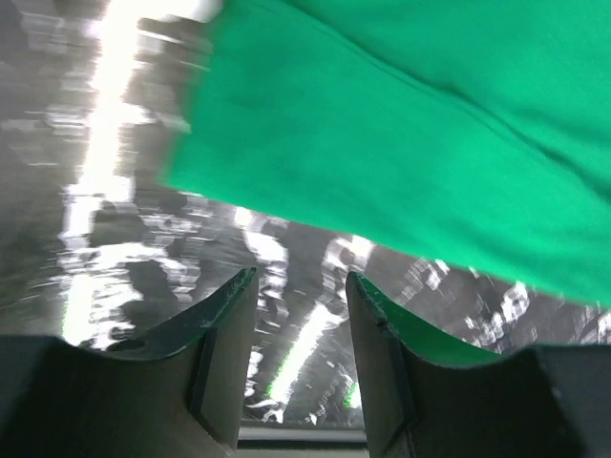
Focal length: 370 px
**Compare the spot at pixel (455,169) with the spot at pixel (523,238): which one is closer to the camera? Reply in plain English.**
Comparing the spot at pixel (455,169) and the spot at pixel (523,238), the smaller distance from the camera belongs to the spot at pixel (455,169).

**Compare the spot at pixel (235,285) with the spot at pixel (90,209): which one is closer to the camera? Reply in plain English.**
Comparing the spot at pixel (235,285) and the spot at pixel (90,209), the smaller distance from the camera belongs to the spot at pixel (235,285).

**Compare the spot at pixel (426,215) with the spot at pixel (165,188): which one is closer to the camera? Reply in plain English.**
Comparing the spot at pixel (426,215) and the spot at pixel (165,188), the smaller distance from the camera belongs to the spot at pixel (165,188).

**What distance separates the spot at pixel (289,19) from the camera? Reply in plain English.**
The camera sees the spot at pixel (289,19) at a depth of 0.161 m.

